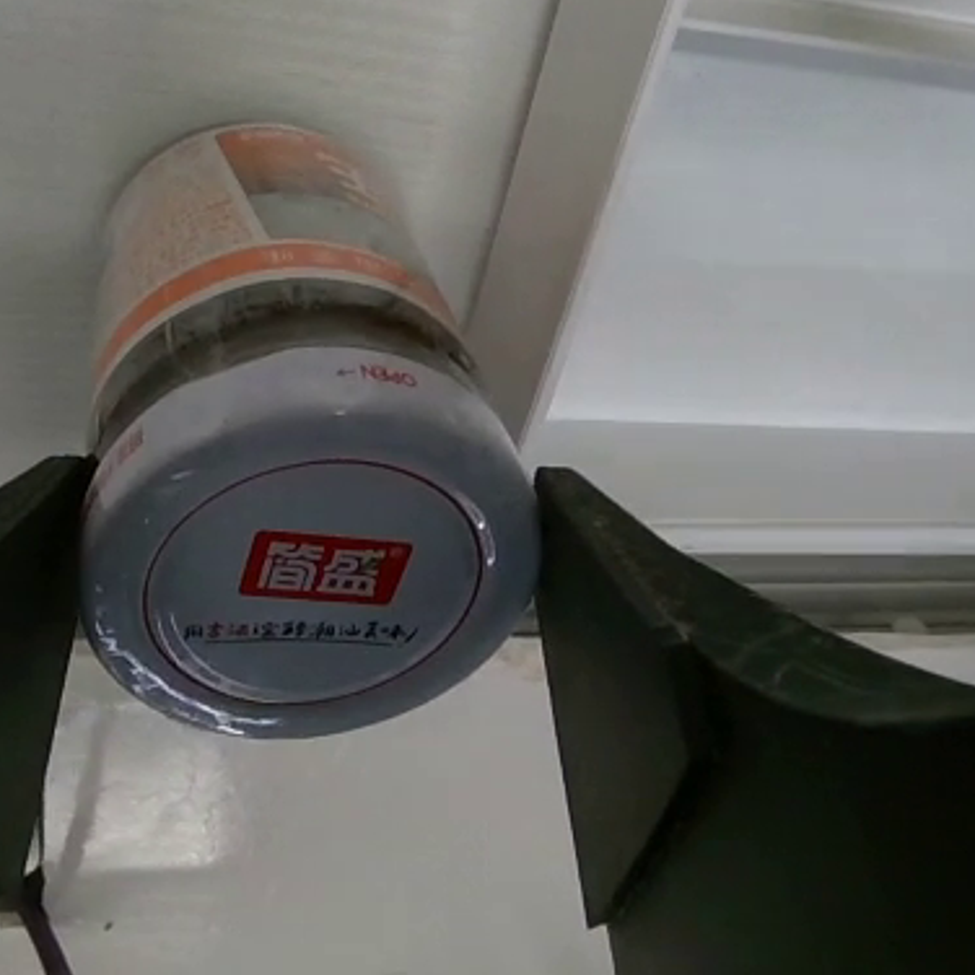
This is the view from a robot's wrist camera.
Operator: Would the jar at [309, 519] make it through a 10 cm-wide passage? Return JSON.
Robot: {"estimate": true}
